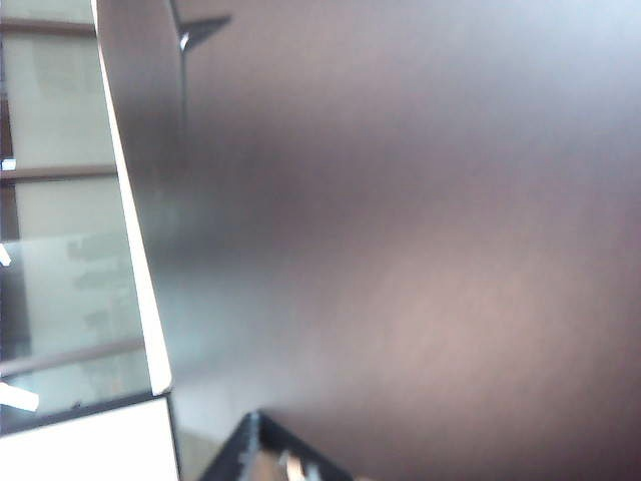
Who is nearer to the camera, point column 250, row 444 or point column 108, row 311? Point column 250, row 444.
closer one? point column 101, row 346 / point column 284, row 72 Point column 284, row 72.
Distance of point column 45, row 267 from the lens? 2.20 m.
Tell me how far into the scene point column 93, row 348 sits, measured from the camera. 2.23 m.
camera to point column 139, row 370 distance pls 2.31 m.
